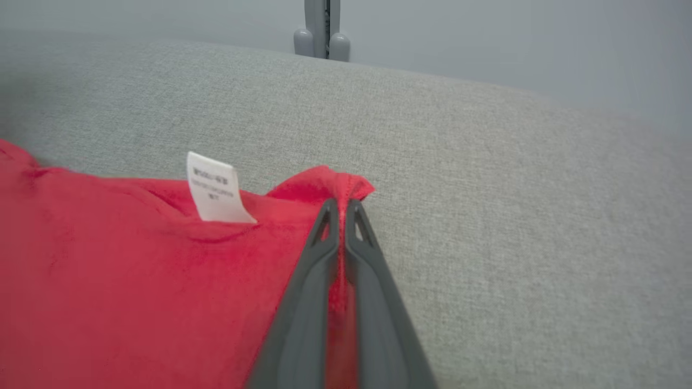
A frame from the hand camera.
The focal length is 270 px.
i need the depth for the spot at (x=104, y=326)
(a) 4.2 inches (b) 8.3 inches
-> a
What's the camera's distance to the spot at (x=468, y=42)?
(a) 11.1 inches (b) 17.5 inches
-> b
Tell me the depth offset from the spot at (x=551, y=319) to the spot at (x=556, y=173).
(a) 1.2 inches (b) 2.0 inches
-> b
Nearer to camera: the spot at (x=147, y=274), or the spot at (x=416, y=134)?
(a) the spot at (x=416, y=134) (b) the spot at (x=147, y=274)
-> b
